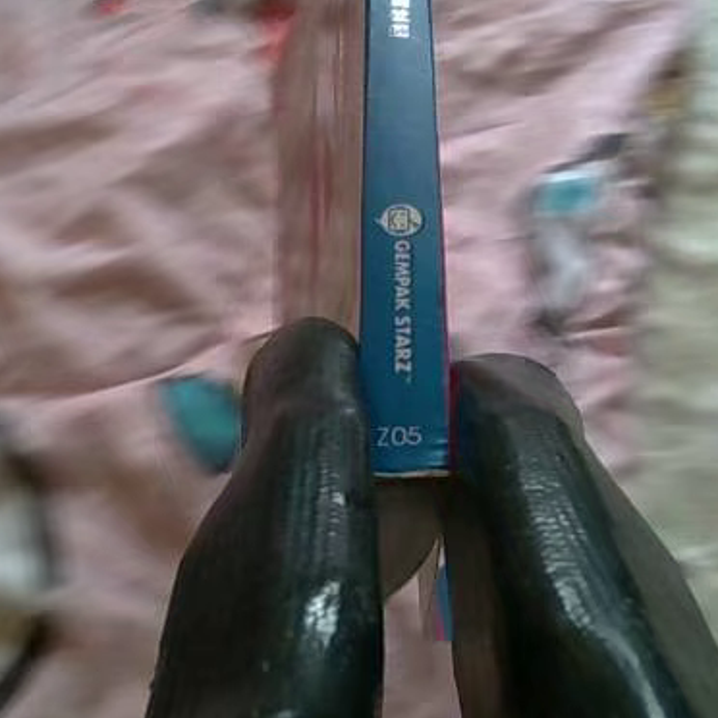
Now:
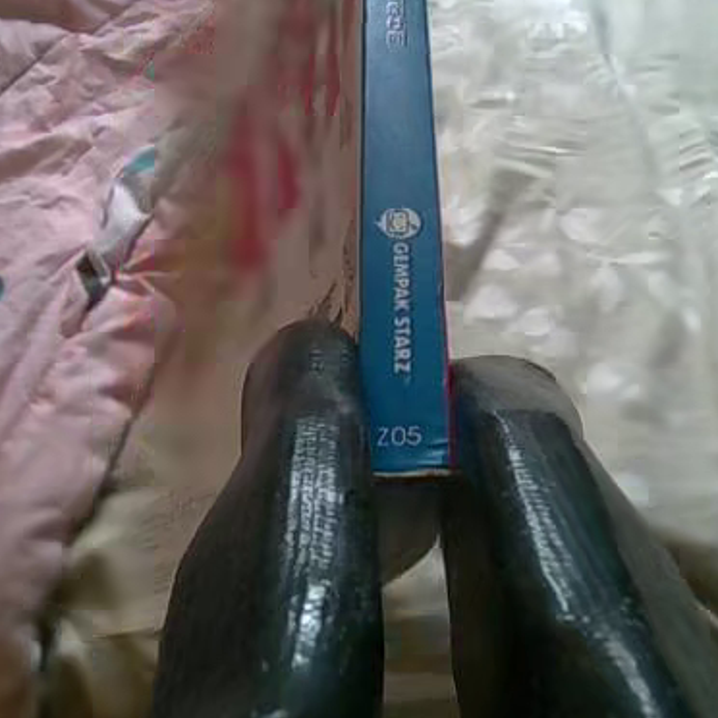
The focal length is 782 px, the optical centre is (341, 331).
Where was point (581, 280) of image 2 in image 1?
out of view
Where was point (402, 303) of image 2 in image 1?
moved
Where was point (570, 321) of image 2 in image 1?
out of view
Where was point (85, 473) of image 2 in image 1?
hidden
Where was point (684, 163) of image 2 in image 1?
out of view
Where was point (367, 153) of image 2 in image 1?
on the gripper
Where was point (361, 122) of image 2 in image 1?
on the gripper
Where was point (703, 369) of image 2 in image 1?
out of view
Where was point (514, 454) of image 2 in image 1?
on the gripper
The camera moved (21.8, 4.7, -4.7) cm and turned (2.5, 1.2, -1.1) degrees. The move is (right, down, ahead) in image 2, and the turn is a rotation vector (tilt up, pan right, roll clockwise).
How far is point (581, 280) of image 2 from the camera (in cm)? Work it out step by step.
In image 1: out of view, so can't triangulate
Depth ~ 45.2 cm
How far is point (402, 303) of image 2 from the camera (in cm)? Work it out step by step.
In image 1: it moved, so can't triangulate
Depth ~ 8.8 cm
